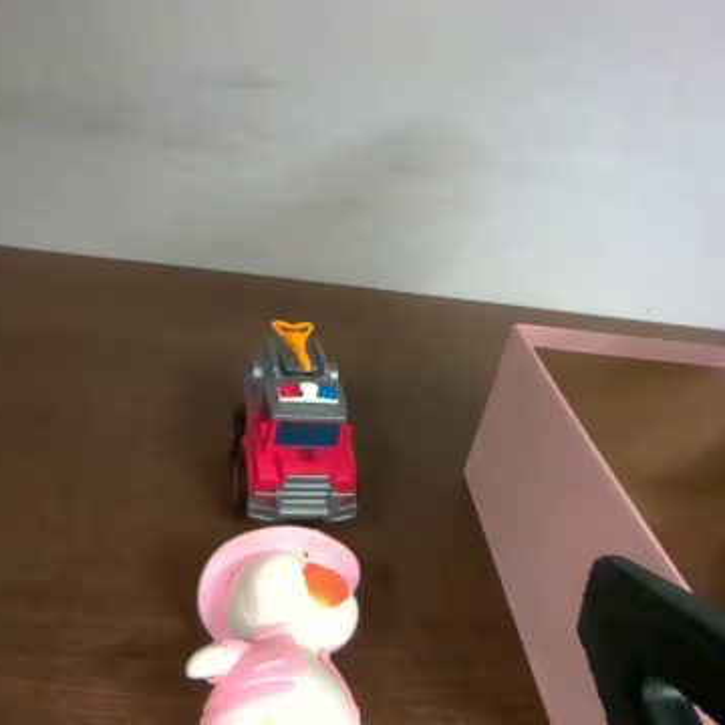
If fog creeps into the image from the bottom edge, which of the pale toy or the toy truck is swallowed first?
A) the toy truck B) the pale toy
B)
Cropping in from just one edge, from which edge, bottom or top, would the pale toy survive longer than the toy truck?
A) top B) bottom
A)
